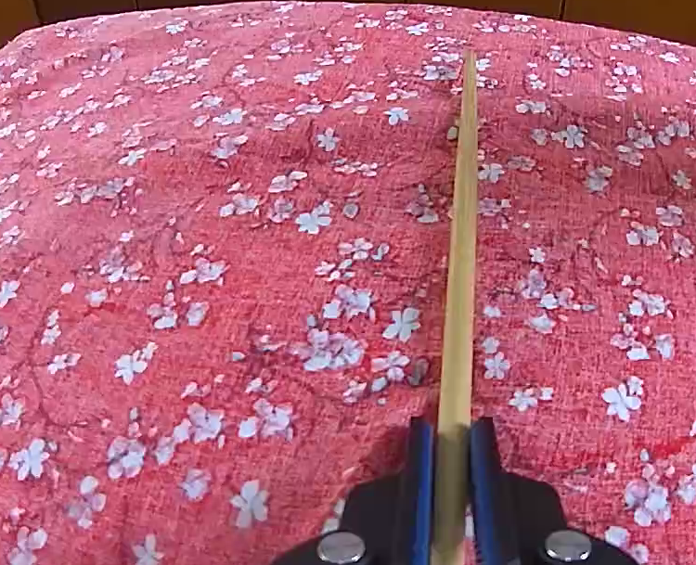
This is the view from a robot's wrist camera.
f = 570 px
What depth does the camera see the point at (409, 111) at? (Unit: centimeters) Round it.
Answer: Depth: 21 centimeters.
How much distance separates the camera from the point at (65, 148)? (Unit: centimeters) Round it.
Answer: 22 centimeters, roughly.
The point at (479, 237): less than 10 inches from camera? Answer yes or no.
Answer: Yes.
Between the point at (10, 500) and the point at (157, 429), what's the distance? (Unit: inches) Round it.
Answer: 2 inches
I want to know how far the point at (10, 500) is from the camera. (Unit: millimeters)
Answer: Depth: 121 millimeters.
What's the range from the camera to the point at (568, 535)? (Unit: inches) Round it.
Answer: Maybe 3 inches.
